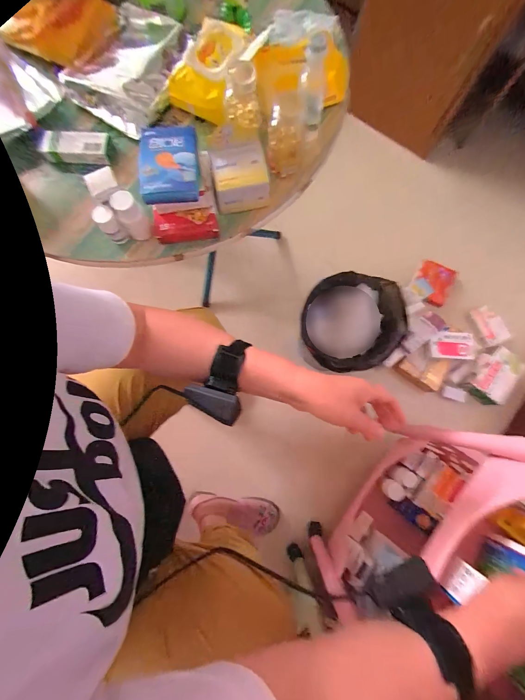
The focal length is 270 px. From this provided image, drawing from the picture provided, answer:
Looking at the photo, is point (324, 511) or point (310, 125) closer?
point (310, 125)

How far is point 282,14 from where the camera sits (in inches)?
16.98

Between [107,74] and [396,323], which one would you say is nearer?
[107,74]

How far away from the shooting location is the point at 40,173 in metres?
0.400

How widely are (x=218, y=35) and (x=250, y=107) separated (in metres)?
0.154

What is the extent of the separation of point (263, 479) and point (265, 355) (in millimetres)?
598

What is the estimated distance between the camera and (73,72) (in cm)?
40.6

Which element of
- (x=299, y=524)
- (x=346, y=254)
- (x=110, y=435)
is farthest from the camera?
(x=346, y=254)

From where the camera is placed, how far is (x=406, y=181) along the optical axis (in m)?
1.015

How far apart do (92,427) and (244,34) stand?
574mm

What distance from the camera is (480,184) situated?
0.963 meters

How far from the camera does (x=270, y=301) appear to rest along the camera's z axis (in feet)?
2.742

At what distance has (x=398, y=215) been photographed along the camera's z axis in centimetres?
115.7

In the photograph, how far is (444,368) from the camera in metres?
0.781

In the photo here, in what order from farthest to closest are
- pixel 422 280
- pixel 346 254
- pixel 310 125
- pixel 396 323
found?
pixel 346 254
pixel 422 280
pixel 396 323
pixel 310 125

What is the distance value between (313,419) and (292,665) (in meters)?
0.591

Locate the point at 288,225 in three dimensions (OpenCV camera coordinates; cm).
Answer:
(11.4, -55.1, 120.8)

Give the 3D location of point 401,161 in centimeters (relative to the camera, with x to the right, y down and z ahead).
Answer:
(47.6, -64.7, 93.5)

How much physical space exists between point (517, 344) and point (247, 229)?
121.3 centimetres

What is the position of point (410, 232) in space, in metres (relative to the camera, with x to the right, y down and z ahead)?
(0.655, -0.520, 1.206)

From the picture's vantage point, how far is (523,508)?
1.301 ft

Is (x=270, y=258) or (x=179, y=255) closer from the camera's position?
(x=179, y=255)

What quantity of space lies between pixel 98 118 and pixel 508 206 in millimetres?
1261
